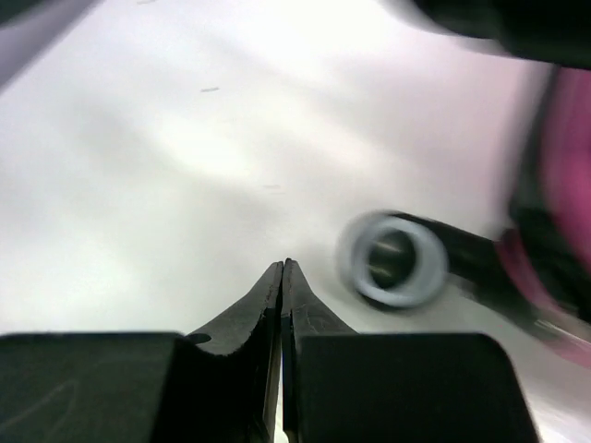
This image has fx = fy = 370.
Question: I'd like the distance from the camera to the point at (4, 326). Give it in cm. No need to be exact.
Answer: Approx. 29 centimetres

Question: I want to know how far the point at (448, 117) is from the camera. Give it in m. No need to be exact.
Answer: Approx. 0.27 metres

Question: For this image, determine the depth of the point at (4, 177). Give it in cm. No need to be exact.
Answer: Approx. 36 centimetres

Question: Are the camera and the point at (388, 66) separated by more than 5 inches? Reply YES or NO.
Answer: YES

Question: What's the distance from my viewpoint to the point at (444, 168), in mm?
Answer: Approx. 255 millimetres

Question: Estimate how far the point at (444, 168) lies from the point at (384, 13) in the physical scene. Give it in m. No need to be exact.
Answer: Approx. 0.17 metres

